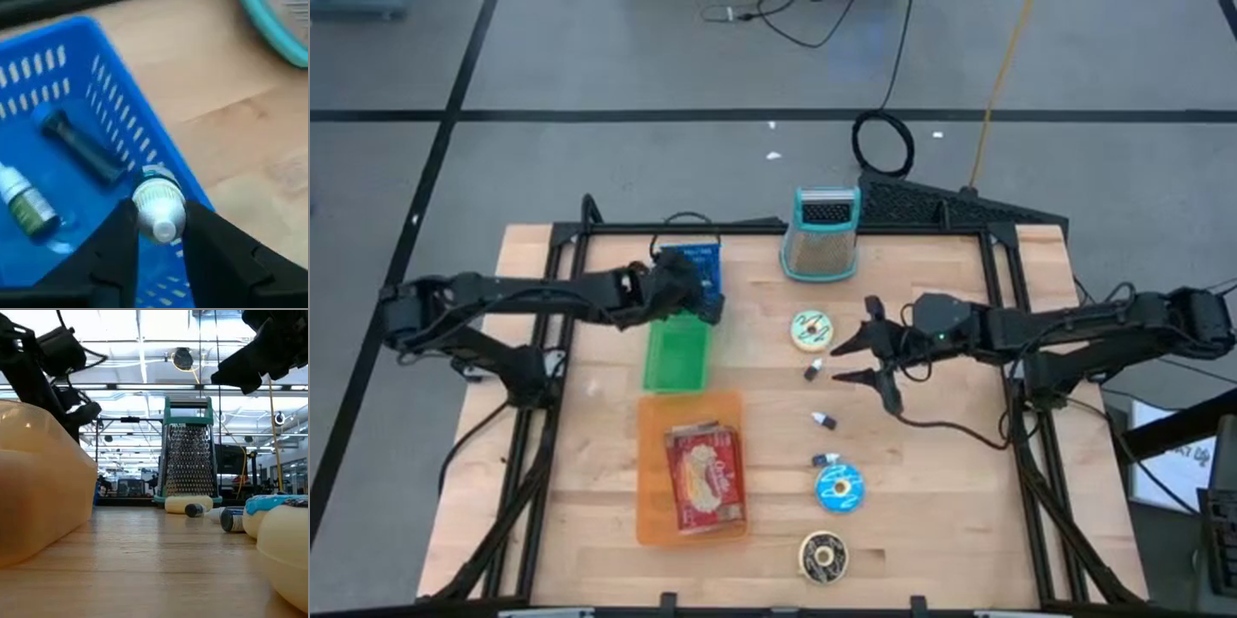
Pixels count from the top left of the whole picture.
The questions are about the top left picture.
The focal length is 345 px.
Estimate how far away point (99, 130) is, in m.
0.22
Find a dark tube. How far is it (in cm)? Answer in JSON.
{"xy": [82, 148], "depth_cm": 20.4}
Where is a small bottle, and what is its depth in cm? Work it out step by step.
Pixel: (160, 210)
Edges: (137, 208), (184, 197)
Span in pixels = sqrt((184 - 137)^2 + (208 - 197)^2) = 48 px
Real span: about 1.5 cm
Depth = focal length * real span / span in pixels = 345 * 1.5 / 48 = 10.8 cm
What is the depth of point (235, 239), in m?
0.08
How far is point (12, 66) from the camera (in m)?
0.19
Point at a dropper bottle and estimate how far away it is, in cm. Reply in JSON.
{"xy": [23, 201], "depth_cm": 18.2}
